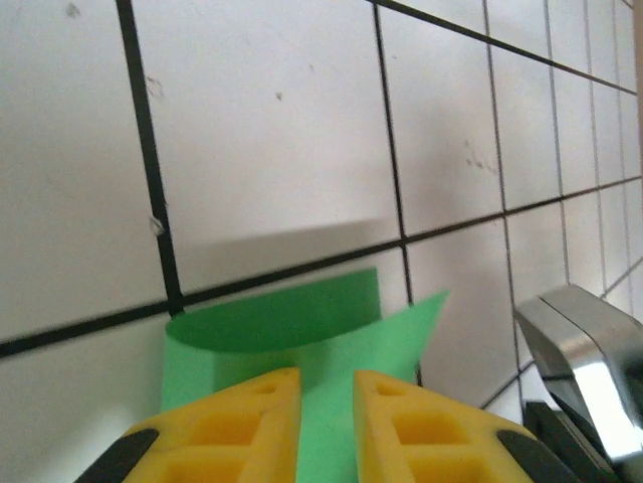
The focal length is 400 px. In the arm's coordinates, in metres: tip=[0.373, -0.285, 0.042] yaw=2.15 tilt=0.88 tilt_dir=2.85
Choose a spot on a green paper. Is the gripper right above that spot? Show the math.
Green paper: pixel (237, 342)
Where the gripper would land: (248, 363)
Error right in the image ≈ -0.004 m
Error up in the image ≈ 0.006 m
Image right, in the arm's axes = (cos(yaw), sin(yaw)) = (cos(2.15), sin(2.15)) = (-0.547, 0.837)
Image up, in the arm's axes = (-sin(yaw), cos(yaw)) = (-0.837, -0.547)
Move = error right · image right + error up · image up = -0.004 · (-0.547, 0.837) + 0.006 · (-0.837, -0.547) = (-0.003, -0.007) m
Goal = tip + move = (0.373, -0.285) + (-0.003, -0.007) = (0.370, -0.292) m
Length of the move = √((-0.003)² + (-0.007)²) = 0.008 m
Lined up (within 0.02 m)? 0.008 < 0.02, so yes
